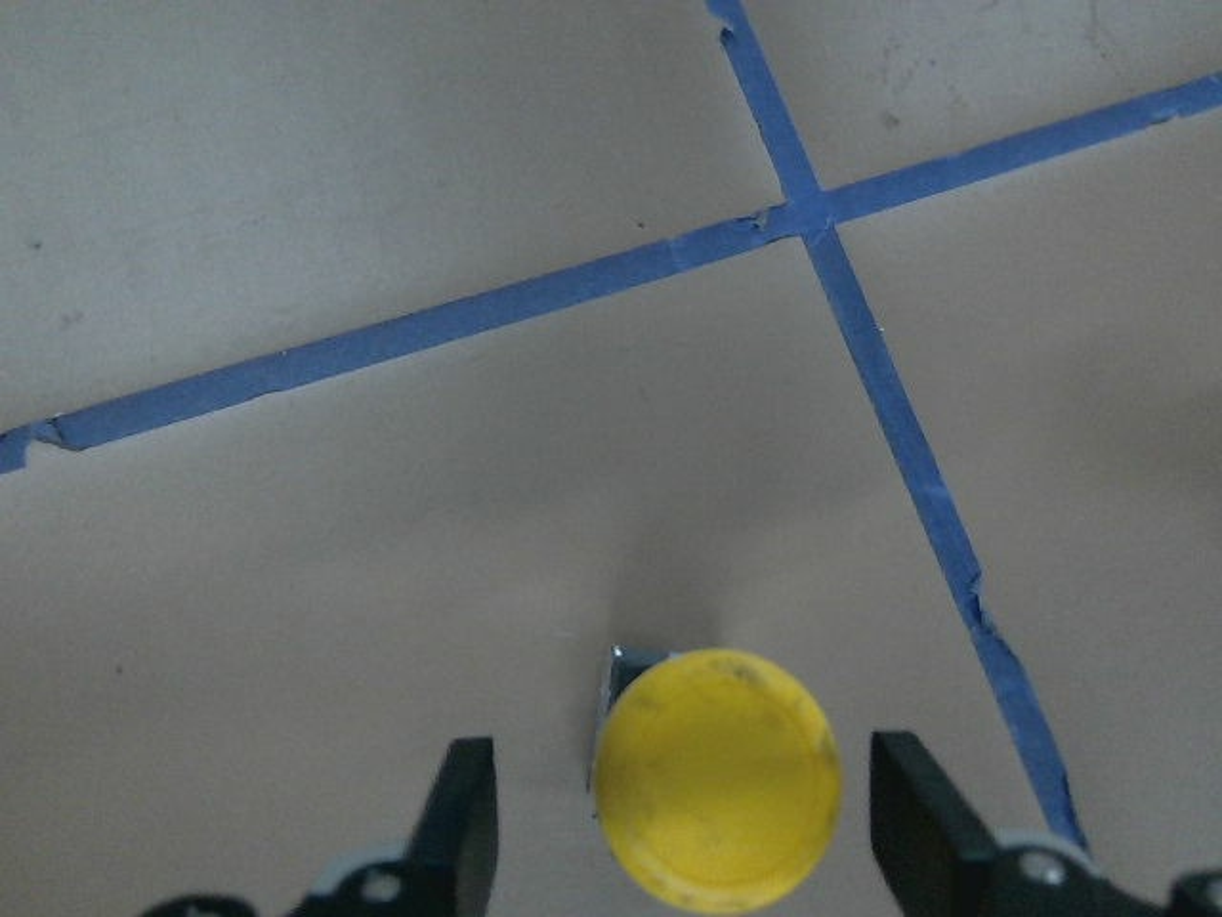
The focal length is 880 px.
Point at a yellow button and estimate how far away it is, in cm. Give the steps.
Pixel: (715, 765)
Opposite edges: (594, 781), (841, 781)
Size in the image = 841 - 594 = 247 px
True size: about 3.7 cm
Depth = focal length * true size / size in the image = 880 * 3.7 / 247 = 13.2 cm
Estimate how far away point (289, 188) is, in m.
0.23
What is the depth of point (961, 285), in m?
0.24
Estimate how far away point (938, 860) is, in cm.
11.9
